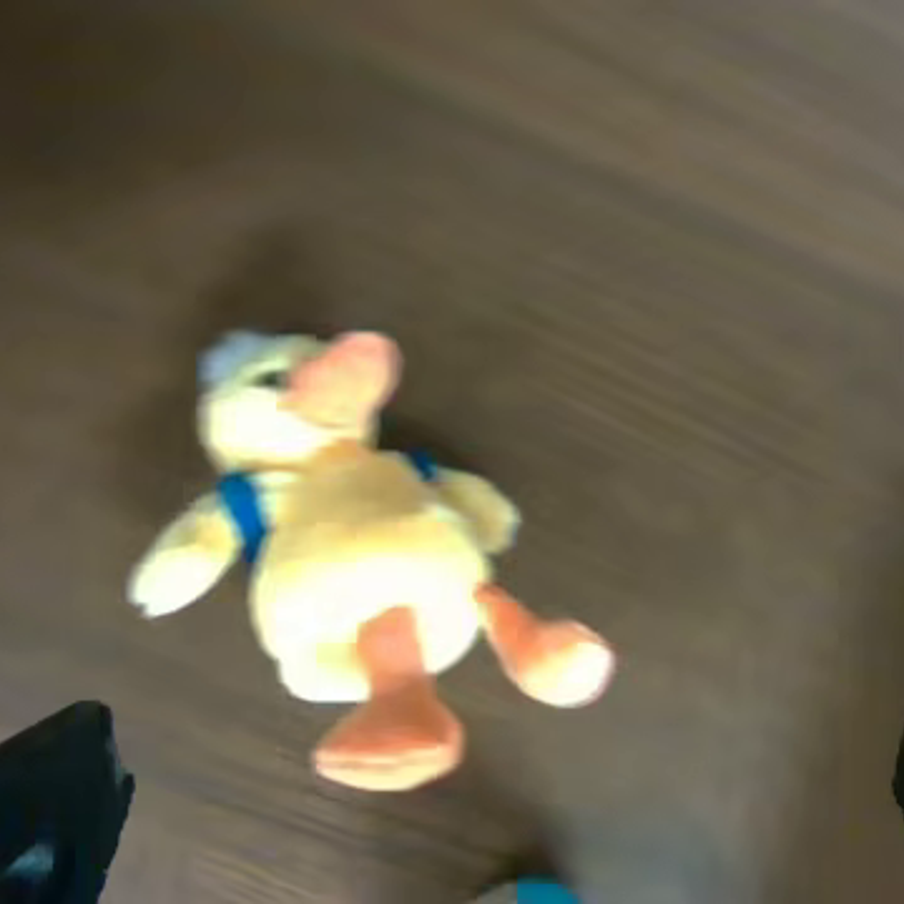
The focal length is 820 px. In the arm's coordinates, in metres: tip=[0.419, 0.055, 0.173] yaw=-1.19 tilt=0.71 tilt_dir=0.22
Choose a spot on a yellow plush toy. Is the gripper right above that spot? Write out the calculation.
Yellow plush toy: pixel (362, 528)
Going straight down, the gripper lands at: (441, 686)
Offset right in the picture: about -0.025 m
Offset up in the picture: about 0.041 m
Picture right, in the arm's axes = (cos(yaw), sin(yaw)) = (cos(-1.19), sin(-1.19)) = (0.372, -0.928)
Picture up, in the arm's axes = (-sin(yaw), cos(yaw)) = (0.928, 0.372)
Move = offset right * picture right + offset up * picture up = -0.025 * (0.372, -0.928) + 0.041 * (0.928, 0.372) = (0.029, 0.038) m
New position = tip + move = (0.419, 0.055) + (0.029, 0.038) = (0.448, 0.093) m
Distance to move = sqrt(0.029^2 + 0.038^2) = 0.048 m
Lined up (within 0.02 m)? 0.048 >= 0.02, so no
